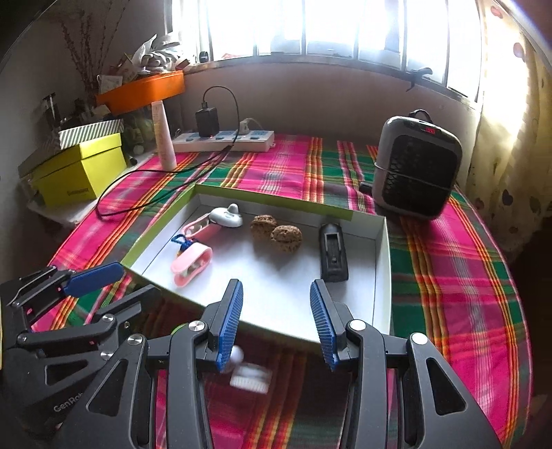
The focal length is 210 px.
- Which of these is closer to the viewer: the desk near (448, 276) or the surface at (430, 190)?
= desk near (448, 276)
- distance from camera to the surface at (300, 76) (millimetres)?
= 450
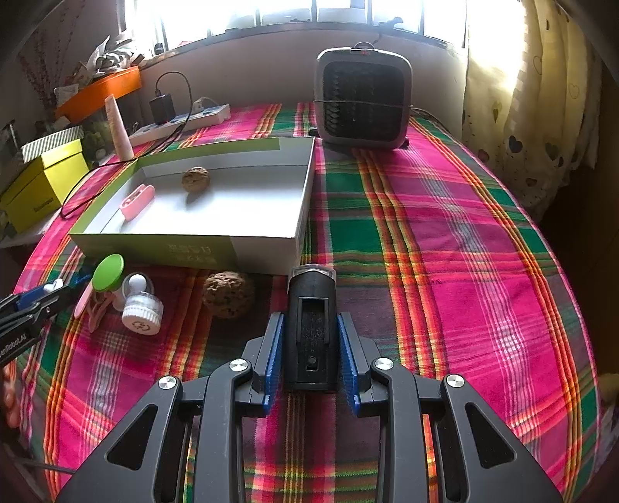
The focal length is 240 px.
- Which of these is closer to the viewer: the surface at (182, 352) or the small grey heater near (364, 104)?
= surface at (182, 352)
- distance from camera to the surface at (299, 238) (millimetres)?
= 147
